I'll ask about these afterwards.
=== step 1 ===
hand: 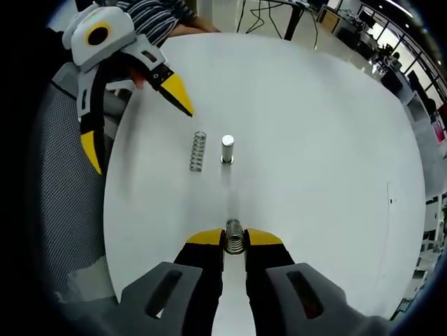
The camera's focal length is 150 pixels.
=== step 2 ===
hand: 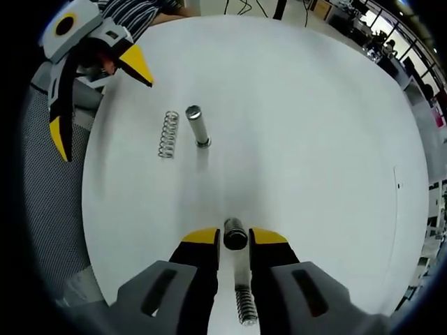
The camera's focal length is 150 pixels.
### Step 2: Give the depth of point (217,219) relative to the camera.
13.7 centimetres.

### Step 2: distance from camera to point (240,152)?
15.4 centimetres.

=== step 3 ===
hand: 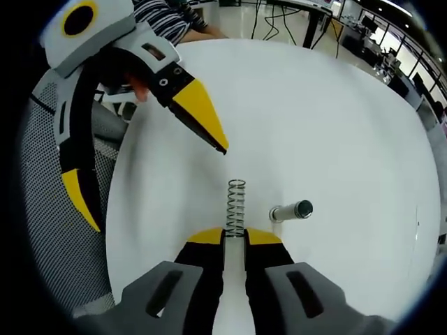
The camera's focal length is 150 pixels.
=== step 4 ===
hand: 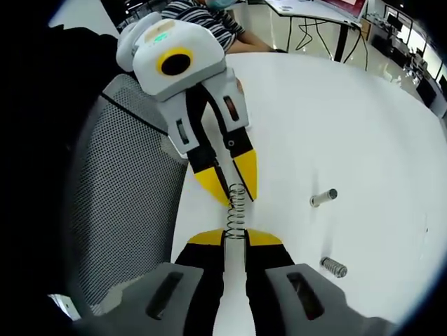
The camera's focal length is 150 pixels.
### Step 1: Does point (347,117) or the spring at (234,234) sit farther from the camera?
Point (347,117).

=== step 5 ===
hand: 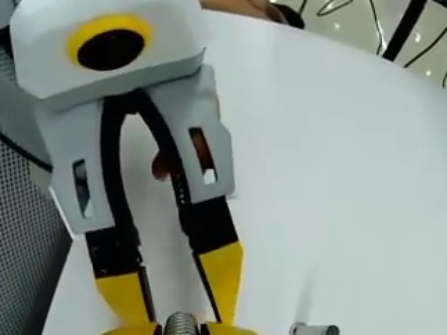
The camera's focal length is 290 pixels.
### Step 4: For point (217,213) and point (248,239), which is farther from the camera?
Point (217,213).

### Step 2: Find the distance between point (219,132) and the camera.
16.0 centimetres.

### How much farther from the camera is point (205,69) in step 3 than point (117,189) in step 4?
5.3 centimetres.

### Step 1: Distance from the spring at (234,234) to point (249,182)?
8.4 centimetres.

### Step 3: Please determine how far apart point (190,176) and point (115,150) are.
12.9 centimetres.

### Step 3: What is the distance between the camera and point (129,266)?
10.8 centimetres.

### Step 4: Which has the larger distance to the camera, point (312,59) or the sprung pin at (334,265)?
Point (312,59).

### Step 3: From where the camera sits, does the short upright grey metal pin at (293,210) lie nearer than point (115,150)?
Yes.

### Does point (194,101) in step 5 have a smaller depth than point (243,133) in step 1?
Yes.

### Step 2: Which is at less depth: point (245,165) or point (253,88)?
Point (245,165).

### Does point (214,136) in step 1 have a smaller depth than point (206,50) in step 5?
Yes.

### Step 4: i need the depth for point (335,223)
15.4 centimetres.

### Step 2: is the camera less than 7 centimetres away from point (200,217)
No.

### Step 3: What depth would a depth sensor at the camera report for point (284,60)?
23.5 centimetres.

